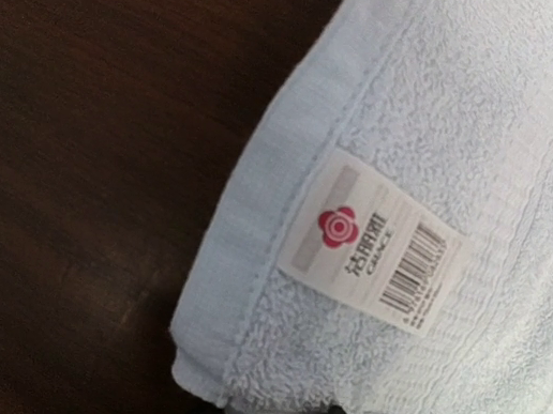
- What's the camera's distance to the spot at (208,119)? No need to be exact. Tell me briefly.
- 9 centimetres from the camera.
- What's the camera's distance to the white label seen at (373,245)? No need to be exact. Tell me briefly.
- 8 centimetres from the camera.
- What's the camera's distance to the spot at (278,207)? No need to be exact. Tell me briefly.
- 8 centimetres from the camera.
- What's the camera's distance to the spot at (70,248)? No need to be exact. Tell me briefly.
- 8 centimetres from the camera.
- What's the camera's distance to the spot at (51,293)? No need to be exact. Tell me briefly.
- 8 centimetres from the camera.
